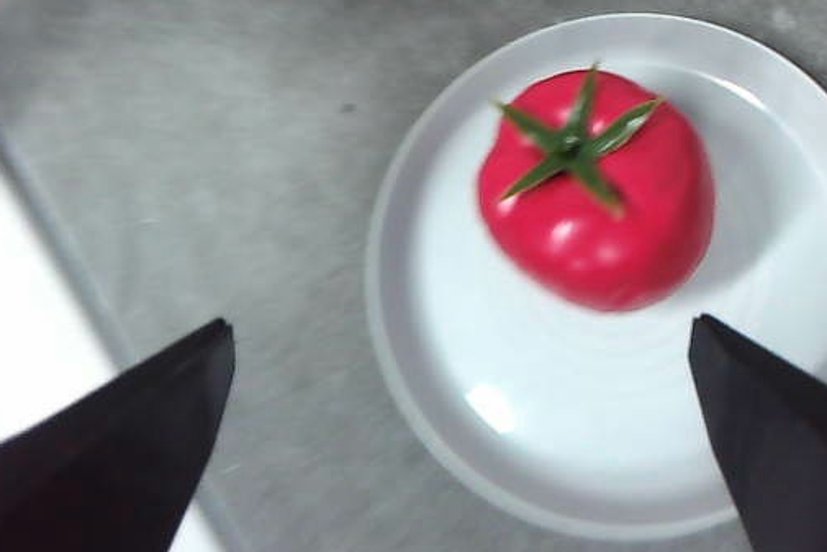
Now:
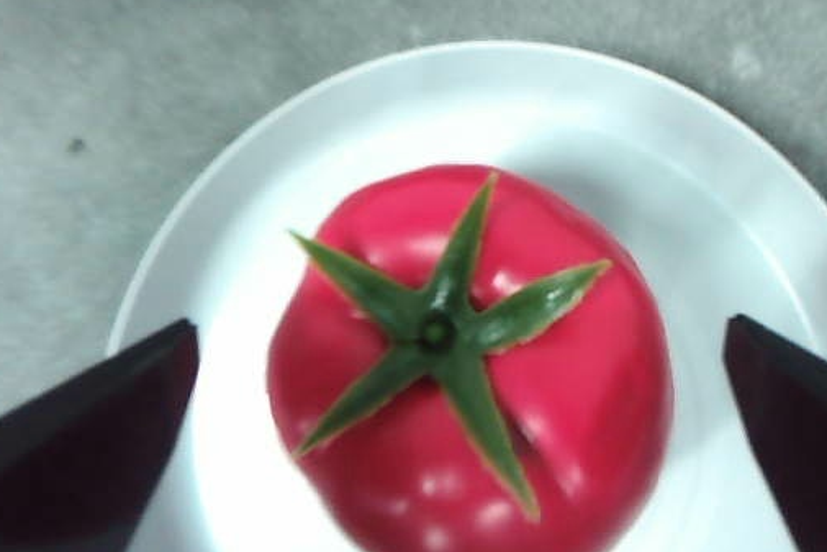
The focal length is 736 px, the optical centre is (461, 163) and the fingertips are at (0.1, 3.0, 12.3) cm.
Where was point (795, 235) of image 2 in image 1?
[813, 123]
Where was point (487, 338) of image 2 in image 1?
[598, 149]
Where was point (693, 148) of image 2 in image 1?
[746, 74]
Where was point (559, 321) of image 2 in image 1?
[636, 134]
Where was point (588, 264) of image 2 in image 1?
[649, 101]
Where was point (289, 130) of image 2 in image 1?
[479, 81]
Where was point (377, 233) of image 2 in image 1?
[536, 101]
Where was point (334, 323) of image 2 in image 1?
[513, 152]
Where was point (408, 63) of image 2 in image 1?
[553, 32]
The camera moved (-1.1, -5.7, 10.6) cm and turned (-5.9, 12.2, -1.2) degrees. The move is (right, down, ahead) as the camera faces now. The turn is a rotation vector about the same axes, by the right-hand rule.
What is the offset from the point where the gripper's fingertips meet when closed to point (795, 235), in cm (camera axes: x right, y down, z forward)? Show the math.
Match in image 1: (813, 123)
Lens distortion: small
Without the rotation = (813, 123) rotated by (5.9, -12.2, 1.2) degrees = (640, 57)
Disparity in y = 57 - 235 = -178 px
Pixels from centre = 57 - 163 = -106 px
Depth = (focal length * move down - pixels from centre * move ahead) / disparity = (736 * (-5.7) - (-106) * 10.6) / (-178) = (-4195.2 - (-1123.6)) / (-178) = -3071.6 / (-178) = 17.3 cm
Right of the camera = (x - centre x) * depth / focal length = (795 - 461) * 17.3 / 736 = 7.9 cm
Down from the camera = (y - centre y) * depth / focal length = (235 - 163) * 17.3 / 736 = 1.7 cm
From the fingertips = (right, down, depth) - fingertips = (7.9, 1.7, 17.3) - (0.1, 3.0, 12.3) = (7.8, -1.3, 5.0) cm
Between the fingers? no
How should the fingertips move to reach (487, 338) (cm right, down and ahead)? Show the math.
Match in image 1: (598, 149)
Lens distortion: small
Without the rotation = (598, 149) rotated by (5.9, -12.2, 1.2) degrees = (441, 75)
Disparity in y = 75 - 338 = -263 px
Pixels from centre = 75 - 163 = -88 px
Depth = (focal length * move down - pixels from centre * move ahead) / disparity = (736 * (-5.7) - (-88) * 10.6) / (-263) = (-4195.2 - (-932.8)) / (-263) = -3262.4 / (-263) = 12.4 cm
Right of the camera = (x - centre x) * depth / focal length = (487 - 461) * 12.4 / 736 = 0.4 cm
Down from the camera = (y - centre y) * depth / focal length = (338 - 163) * 12.4 / 736 = 2.9 cm
From the fingertips = (right, down, depth) - fingertips = (0.4, 2.9, 12.4) - (0.1, 3.0, 12.3) = (0.3, -0.1, 0.1) cm
Between the fingers? yes
